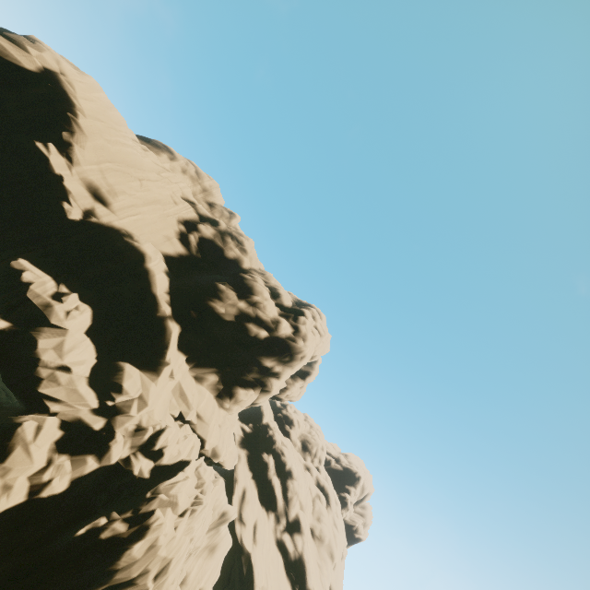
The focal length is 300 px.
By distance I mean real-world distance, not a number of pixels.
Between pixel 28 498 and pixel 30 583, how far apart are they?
134 inches

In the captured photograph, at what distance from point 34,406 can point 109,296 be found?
8302 millimetres

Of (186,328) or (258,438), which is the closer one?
(186,328)

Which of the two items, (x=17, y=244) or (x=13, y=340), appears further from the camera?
(x=17, y=244)

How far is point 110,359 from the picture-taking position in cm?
1803

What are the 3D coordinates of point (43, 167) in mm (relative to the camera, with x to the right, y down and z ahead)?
(-16326, -8298, 19172)

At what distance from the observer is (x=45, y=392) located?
14.0m

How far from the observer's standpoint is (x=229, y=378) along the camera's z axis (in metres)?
25.0

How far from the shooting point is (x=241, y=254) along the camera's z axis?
3378cm

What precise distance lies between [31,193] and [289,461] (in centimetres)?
4184

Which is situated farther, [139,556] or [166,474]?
[166,474]

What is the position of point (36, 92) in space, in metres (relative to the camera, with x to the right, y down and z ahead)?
(-17.59, -13.76, 20.06)

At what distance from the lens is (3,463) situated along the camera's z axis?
12141mm

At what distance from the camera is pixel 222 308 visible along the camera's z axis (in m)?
24.3

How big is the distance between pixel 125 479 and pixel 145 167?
2546 centimetres

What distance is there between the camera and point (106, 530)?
43.6 ft

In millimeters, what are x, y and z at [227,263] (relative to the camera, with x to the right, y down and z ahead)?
(-7443, -3494, 32406)

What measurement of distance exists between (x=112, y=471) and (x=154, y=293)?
1103cm

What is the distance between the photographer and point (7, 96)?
760 inches

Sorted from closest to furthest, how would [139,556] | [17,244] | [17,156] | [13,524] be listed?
[13,524], [139,556], [17,244], [17,156]

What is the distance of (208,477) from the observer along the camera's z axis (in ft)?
60.6

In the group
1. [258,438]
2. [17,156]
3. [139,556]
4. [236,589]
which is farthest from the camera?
[258,438]

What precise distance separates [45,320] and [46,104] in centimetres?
1484
